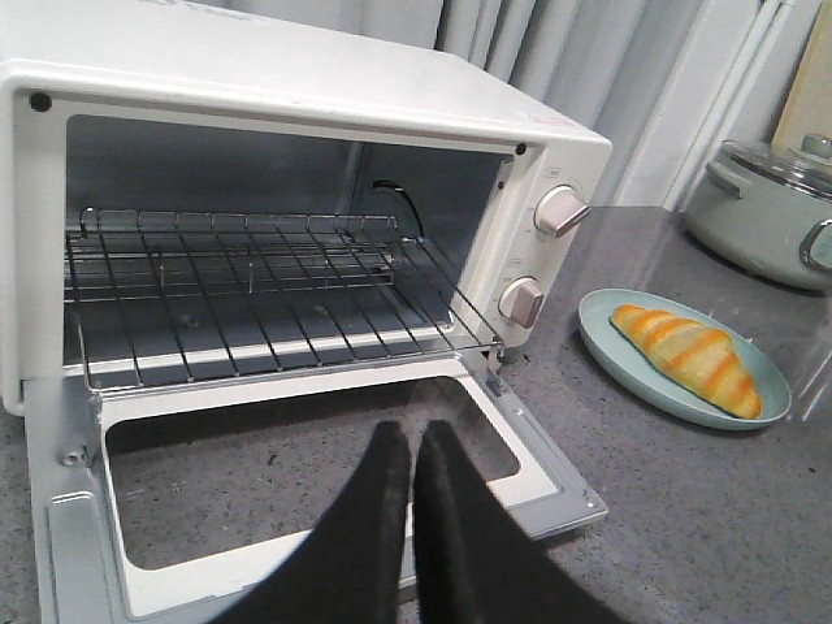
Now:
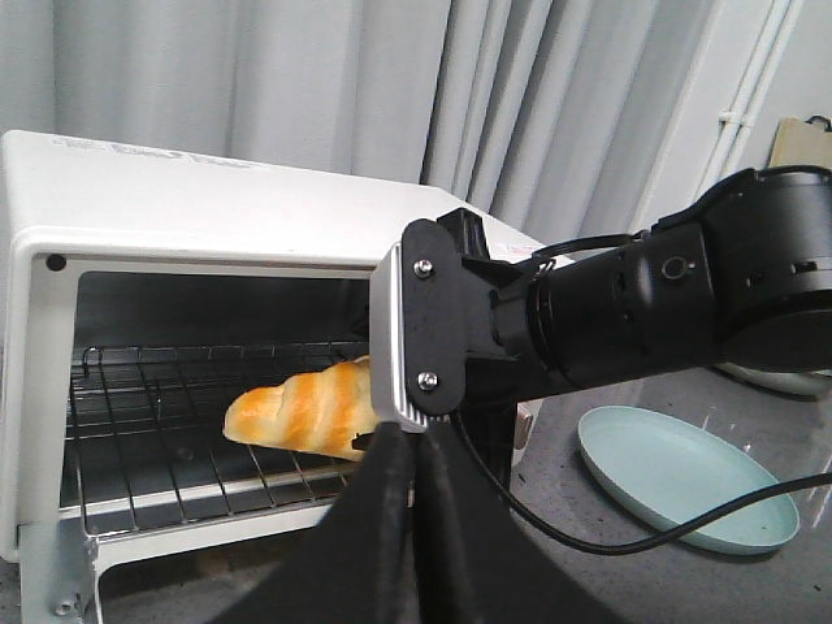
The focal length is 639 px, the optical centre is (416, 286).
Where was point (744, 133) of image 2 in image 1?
[783, 12]
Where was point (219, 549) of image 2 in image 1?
[226, 410]
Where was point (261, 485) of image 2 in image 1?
[269, 352]
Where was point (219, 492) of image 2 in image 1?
[225, 356]
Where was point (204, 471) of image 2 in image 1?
[210, 337]
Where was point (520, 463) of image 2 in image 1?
[526, 343]
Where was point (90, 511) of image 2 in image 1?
[94, 369]
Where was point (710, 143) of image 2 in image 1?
[745, 24]
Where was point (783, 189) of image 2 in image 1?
moved
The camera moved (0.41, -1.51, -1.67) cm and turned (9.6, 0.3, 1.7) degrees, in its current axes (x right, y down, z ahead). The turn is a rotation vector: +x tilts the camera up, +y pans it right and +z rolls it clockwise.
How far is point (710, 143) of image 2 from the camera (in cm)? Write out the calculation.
In image 1: (745, 24)
Lens distortion: small
Without the rotation = (745, 24) rotated by (-9.6, -0.3, -1.7) degrees = (718, 134)
Disparity in y = 134 − 143 = -9 px, too small to triangulate
Depth ≈ 103.2 cm
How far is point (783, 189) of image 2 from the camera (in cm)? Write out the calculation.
In image 1: it moved, so can't triangulate
Depth ≈ 20.8 cm
